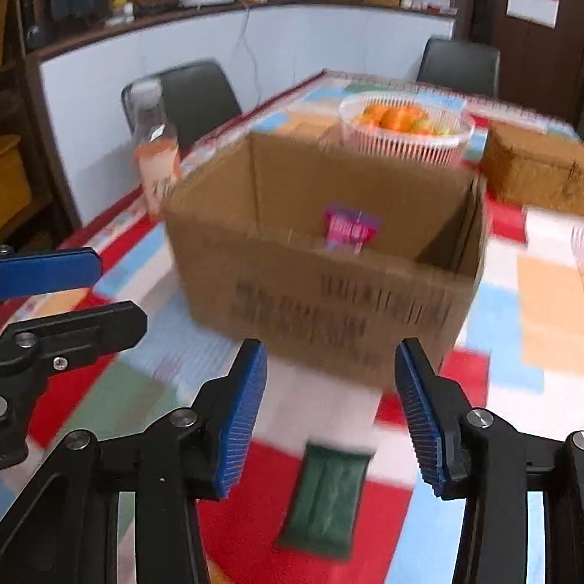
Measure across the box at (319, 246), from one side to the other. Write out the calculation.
Actual size ≈ 20.0 cm
Edges: (299, 362), (338, 146)
Size in the image = √((338 - 299)² + (362 - 146)²) = 219 px
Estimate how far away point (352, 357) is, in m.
0.284
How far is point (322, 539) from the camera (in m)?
0.202
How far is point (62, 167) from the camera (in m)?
0.857
